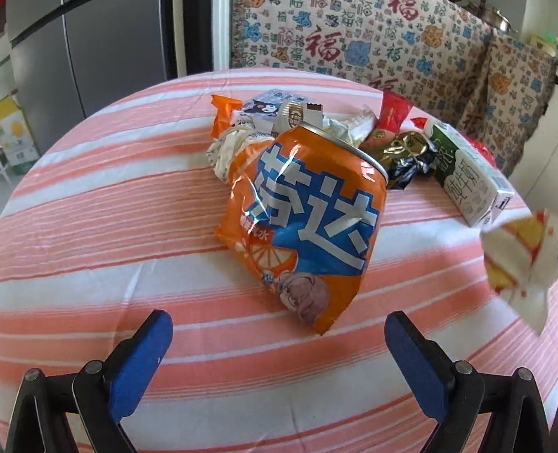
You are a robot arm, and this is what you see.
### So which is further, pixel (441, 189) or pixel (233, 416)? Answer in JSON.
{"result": "pixel (441, 189)"}

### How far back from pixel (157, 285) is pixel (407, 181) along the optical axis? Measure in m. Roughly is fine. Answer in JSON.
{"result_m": 0.06}

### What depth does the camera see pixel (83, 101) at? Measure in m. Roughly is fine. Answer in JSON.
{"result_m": 0.70}

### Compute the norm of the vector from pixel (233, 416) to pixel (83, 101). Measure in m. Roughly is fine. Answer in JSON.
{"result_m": 1.13}

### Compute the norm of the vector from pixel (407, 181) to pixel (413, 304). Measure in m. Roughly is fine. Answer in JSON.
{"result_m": 0.11}

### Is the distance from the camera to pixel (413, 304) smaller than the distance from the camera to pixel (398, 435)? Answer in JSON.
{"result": false}

